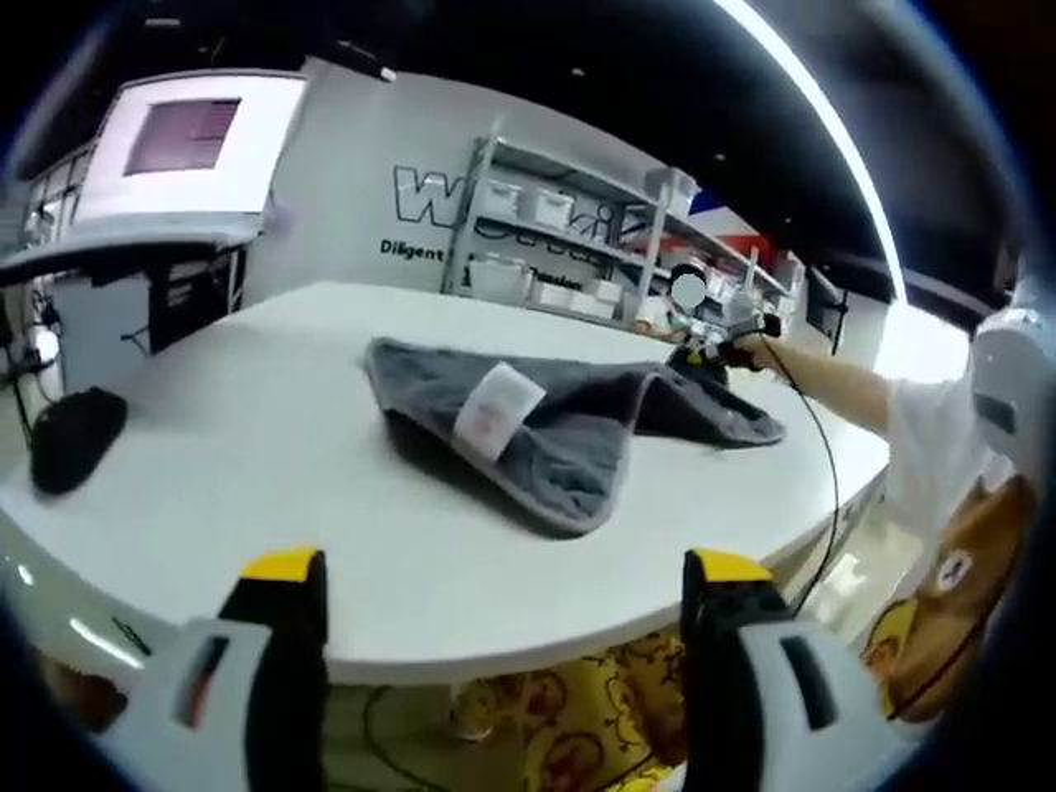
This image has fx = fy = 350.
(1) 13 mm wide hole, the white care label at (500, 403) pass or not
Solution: No.
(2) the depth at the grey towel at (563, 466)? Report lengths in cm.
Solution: About 19.2 cm.
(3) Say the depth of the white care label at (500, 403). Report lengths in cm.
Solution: About 17.2 cm.
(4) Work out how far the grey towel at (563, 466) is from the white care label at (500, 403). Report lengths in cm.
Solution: About 5.3 cm.
